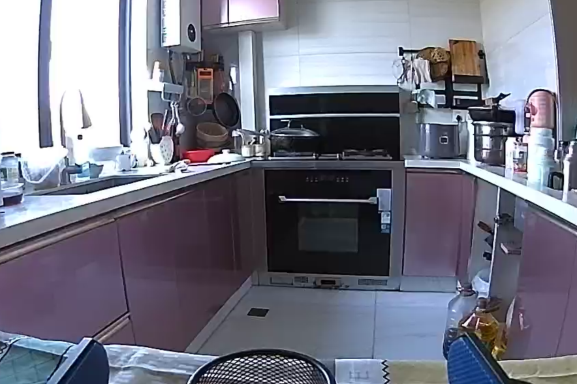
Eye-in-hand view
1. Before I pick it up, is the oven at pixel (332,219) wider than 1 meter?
no
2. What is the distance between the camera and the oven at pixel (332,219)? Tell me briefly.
The range from the camera to the oven at pixel (332,219) is 2.40 meters.
